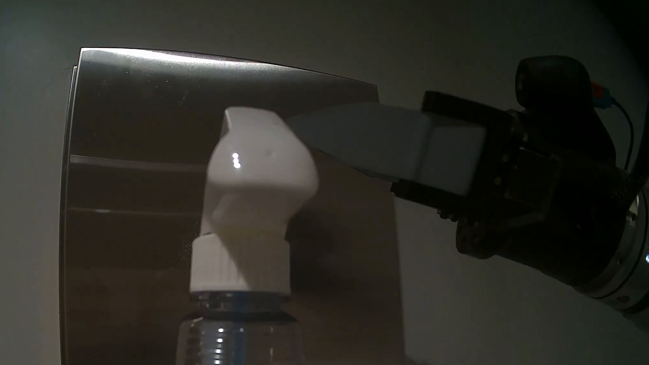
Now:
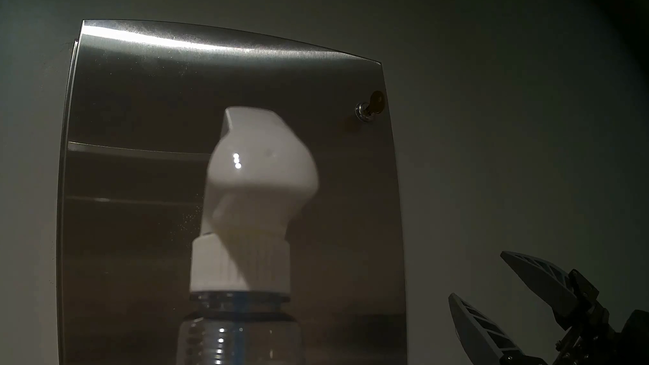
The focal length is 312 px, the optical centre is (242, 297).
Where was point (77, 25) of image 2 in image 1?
[76, 50]
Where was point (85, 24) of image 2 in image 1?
[84, 52]
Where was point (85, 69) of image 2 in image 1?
[85, 94]
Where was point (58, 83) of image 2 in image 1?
[58, 110]
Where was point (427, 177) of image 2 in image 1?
hidden
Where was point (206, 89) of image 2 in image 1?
[203, 118]
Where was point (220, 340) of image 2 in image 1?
moved
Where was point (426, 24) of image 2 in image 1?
[422, 41]
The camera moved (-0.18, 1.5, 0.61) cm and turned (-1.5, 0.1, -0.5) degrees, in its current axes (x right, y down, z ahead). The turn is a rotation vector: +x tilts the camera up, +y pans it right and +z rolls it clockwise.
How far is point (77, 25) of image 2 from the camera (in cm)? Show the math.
Same point in image 1: (76, 50)
Lens distortion: too large to triangulate
Depth ≈ 27.1 cm
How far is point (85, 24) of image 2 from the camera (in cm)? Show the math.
Same point in image 1: (84, 52)
Lens distortion: too large to triangulate
Depth ≈ 22.6 cm
